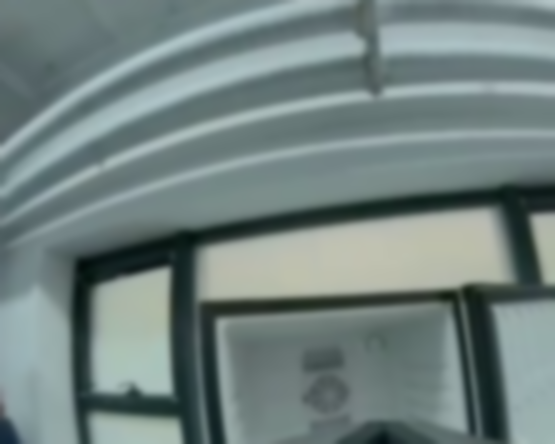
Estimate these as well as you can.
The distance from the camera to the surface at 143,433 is one hundred thirty-four centimetres.
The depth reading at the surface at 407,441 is seven centimetres.
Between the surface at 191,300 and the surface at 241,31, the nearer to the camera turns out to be the surface at 241,31.
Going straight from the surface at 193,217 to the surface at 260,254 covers thirty-eight centimetres.
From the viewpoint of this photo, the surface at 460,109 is one hundred centimetres away.
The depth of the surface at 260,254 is one hundred forty-seven centimetres.
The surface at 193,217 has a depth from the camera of one hundred fifty centimetres.
